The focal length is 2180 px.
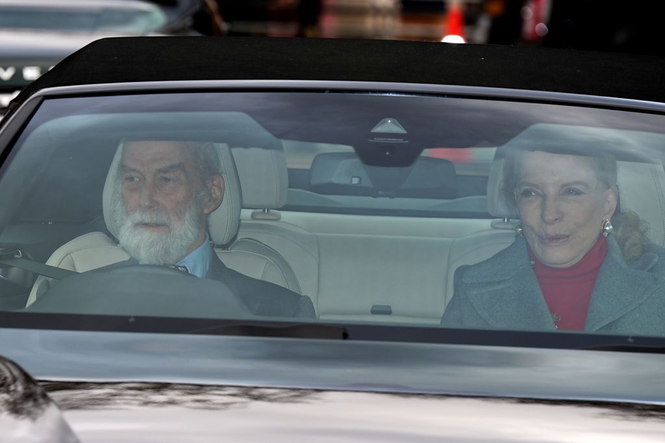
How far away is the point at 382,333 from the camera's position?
159 inches

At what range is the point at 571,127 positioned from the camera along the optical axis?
5.00m

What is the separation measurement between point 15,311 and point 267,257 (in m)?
0.99

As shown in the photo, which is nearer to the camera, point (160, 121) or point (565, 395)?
point (565, 395)

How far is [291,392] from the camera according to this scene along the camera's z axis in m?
3.56

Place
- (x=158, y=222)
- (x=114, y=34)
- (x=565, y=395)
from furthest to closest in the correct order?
(x=114, y=34) → (x=158, y=222) → (x=565, y=395)

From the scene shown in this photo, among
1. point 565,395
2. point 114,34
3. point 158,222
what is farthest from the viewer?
point 114,34

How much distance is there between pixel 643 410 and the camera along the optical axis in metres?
3.59

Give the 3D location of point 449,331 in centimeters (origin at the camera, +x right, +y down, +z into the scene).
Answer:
(22, 21, 409)

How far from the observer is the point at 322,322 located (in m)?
4.17

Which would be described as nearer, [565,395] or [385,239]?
[565,395]

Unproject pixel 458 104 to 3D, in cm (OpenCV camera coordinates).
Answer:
(29, -27, 497)

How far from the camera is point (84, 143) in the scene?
5.09m

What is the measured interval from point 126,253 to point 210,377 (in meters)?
1.36

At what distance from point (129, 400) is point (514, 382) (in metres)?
0.66

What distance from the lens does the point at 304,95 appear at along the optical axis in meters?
5.00

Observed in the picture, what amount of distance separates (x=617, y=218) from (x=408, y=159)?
28.3 inches

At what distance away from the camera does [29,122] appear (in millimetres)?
5016

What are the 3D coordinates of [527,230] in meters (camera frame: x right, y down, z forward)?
(0.45, 0.02, 5.05)

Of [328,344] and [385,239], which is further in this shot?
[385,239]

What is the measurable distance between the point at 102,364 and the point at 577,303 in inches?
56.5

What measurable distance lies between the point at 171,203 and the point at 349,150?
2.86 ft

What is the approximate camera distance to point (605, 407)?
3.59 metres
